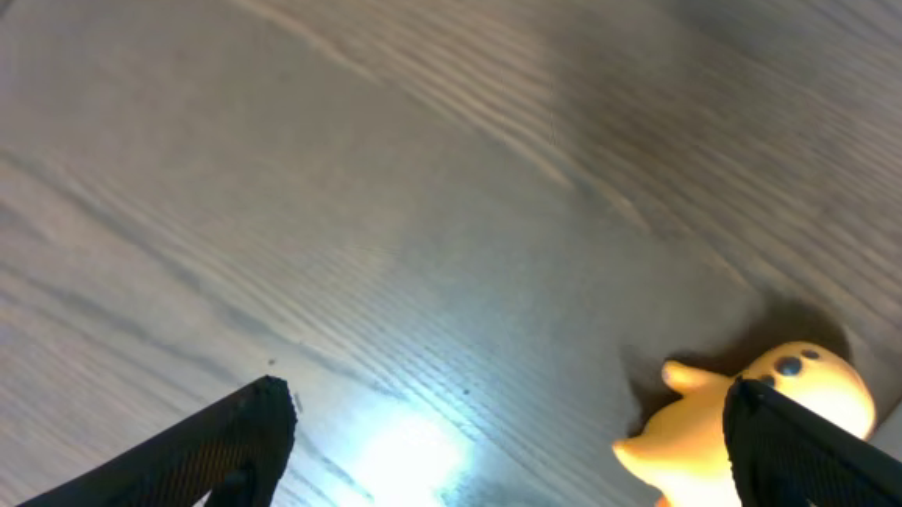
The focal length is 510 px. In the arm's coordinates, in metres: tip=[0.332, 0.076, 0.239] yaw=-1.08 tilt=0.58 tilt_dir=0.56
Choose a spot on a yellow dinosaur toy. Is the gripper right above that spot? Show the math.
Yellow dinosaur toy: pixel (674, 454)
Where the gripper would land: (518, 322)
Error right in the image ≈ 0.087 m
Error up in the image ≈ -0.068 m
Image right, in the arm's axes = (cos(yaw), sin(yaw)) = (cos(-1.08), sin(-1.08)) = (0.471, -0.882)
Image up, in the arm's axes = (-sin(yaw), cos(yaw)) = (0.882, 0.471)
Move = error right * image right + error up * image up = 0.087 * (0.471, -0.882) + (-0.068) * (0.882, 0.471) = (-0.019, -0.109) m
New position = tip + move = (0.332, 0.076) + (-0.019, -0.109) = (0.313, -0.033) m
Distance to move = sqrt((-0.019)^2 + (-0.109)^2) = 0.111 m
Lined up (within 0.02 m)? 0.111 >= 0.02, so no
